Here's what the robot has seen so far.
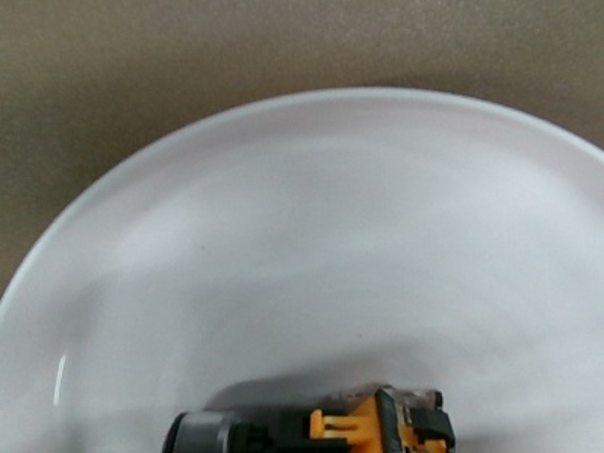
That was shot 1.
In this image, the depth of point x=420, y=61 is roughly 13 cm.
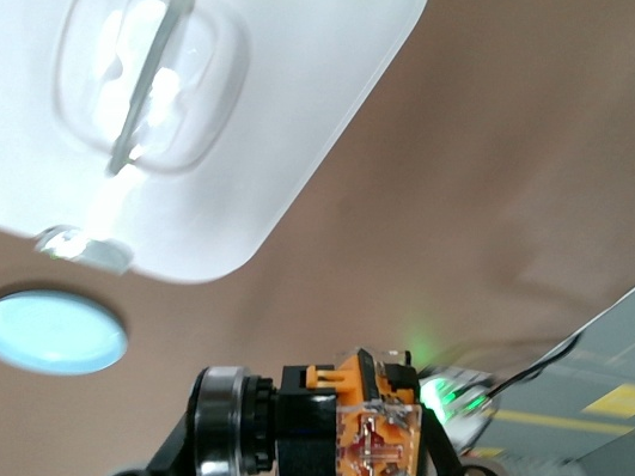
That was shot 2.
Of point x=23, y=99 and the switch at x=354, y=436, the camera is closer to the switch at x=354, y=436.
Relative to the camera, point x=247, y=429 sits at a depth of 13 cm.
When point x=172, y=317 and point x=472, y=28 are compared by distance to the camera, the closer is point x=472, y=28.
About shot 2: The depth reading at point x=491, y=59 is 45 cm.
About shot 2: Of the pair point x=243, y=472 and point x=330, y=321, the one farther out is point x=330, y=321.
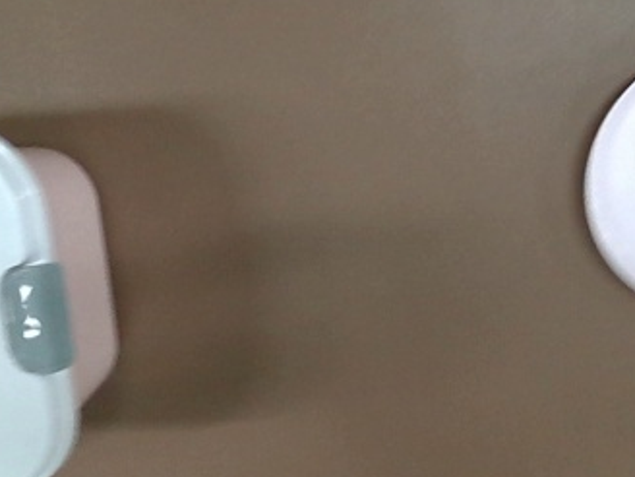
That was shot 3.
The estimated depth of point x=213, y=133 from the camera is 57 cm.
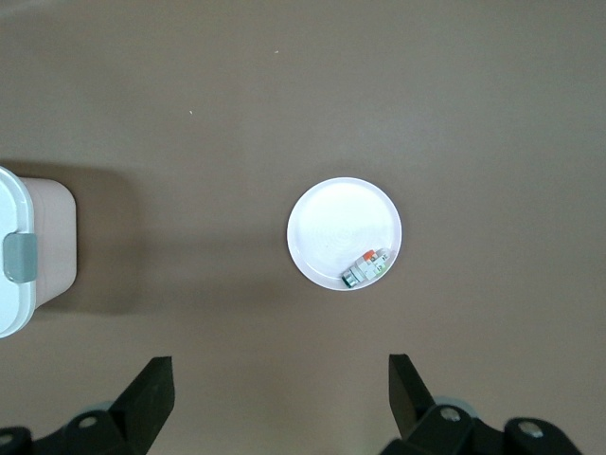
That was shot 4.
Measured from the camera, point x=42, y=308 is 65 cm away.
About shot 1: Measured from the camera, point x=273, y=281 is 14 cm away.
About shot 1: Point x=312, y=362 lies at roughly 15 cm from the camera.
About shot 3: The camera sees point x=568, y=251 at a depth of 54 cm.
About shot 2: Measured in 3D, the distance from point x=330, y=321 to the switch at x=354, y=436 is 58 cm.
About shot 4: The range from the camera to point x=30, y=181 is 53 cm.
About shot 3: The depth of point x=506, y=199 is 54 cm.
